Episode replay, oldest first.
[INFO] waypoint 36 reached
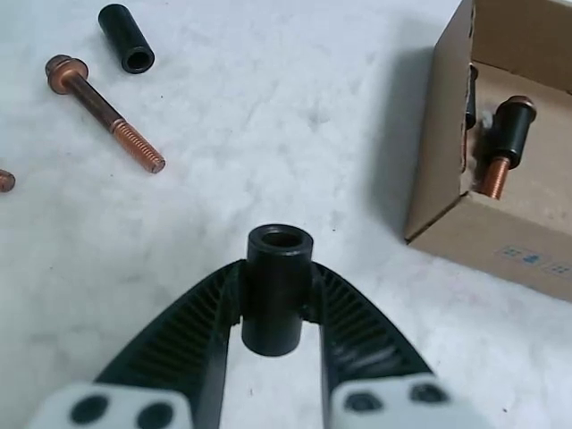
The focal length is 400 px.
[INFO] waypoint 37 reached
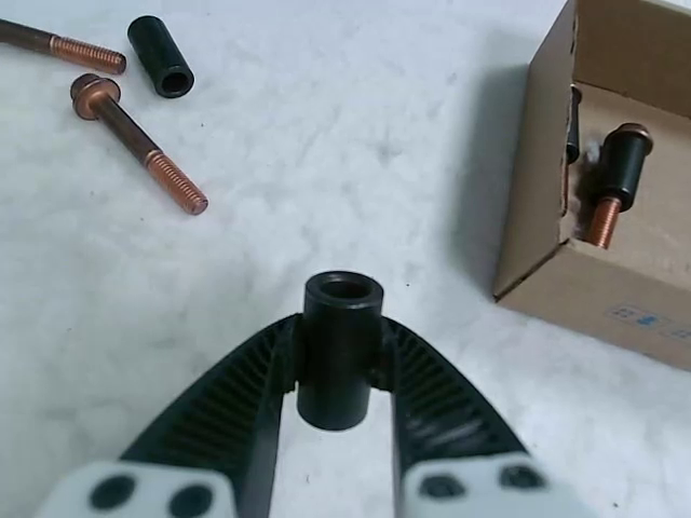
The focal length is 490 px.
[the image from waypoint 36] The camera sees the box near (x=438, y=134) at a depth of twenty centimetres.
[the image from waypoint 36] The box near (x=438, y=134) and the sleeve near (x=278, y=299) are thirteen centimetres apart.
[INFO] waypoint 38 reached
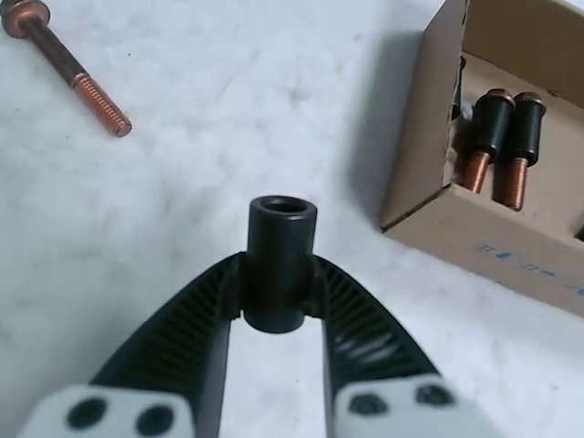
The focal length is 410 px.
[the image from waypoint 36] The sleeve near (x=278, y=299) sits twelve centimetres from the camera.
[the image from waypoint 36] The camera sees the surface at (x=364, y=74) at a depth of twenty-four centimetres.
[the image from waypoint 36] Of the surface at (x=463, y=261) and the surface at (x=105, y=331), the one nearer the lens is the surface at (x=105, y=331).
